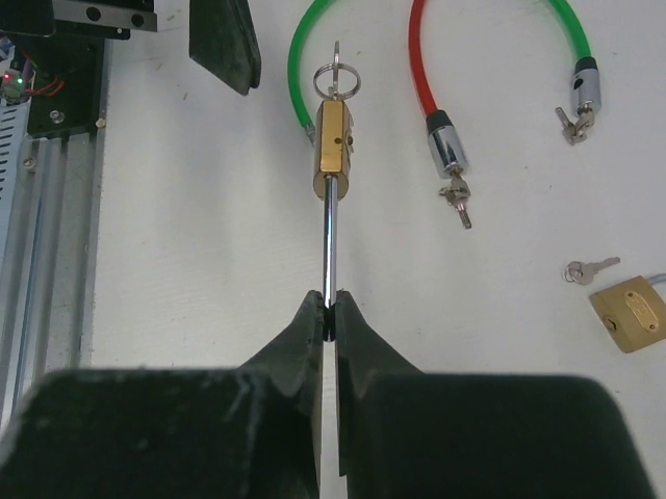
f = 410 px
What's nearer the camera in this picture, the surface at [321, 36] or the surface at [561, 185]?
The surface at [561, 185]
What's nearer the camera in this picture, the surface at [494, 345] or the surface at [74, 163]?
The surface at [494, 345]
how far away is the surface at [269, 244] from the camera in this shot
14.0 in
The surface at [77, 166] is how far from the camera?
15.9 in
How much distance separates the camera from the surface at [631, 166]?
14.0 in
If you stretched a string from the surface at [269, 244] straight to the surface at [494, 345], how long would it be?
8.0 in
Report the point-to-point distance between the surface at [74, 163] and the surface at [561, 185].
18.4 in
